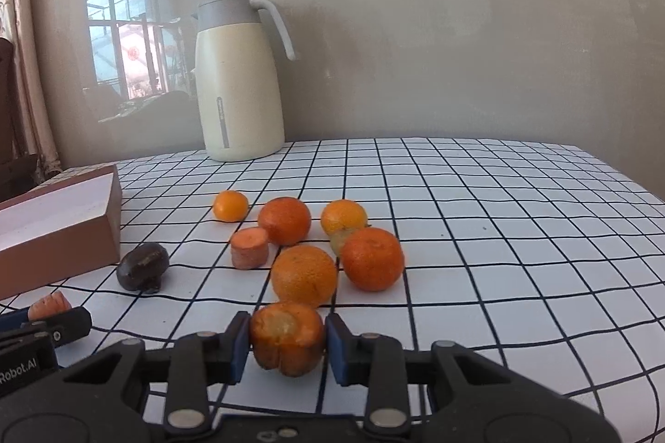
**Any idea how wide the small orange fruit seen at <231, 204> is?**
It's about 3.4 centimeters across.

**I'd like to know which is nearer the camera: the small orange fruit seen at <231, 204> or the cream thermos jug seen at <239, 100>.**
The small orange fruit is closer to the camera.

